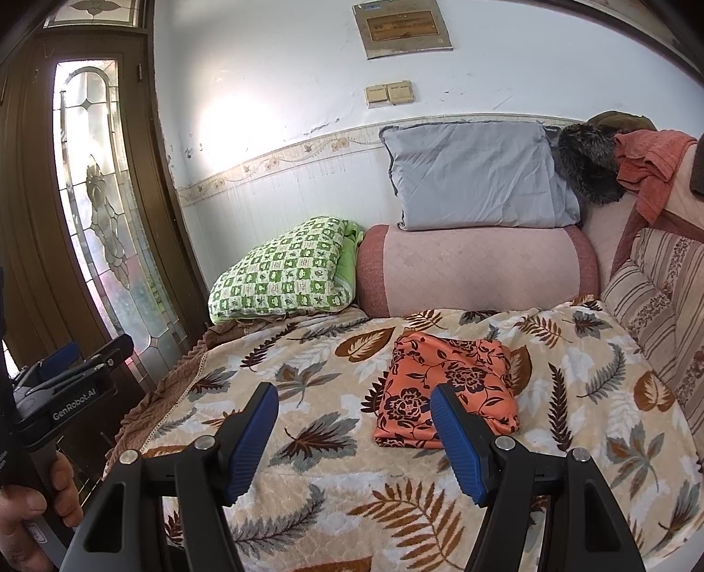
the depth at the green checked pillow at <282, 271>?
Close to 848 mm.
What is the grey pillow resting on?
The pink bolster.
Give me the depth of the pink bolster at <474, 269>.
762 mm or so.
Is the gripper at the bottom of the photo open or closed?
The gripper is open.
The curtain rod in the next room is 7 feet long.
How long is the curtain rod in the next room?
The curtain rod in the next room is 7 feet long.
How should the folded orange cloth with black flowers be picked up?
Pinch a folded edge gently and lift.
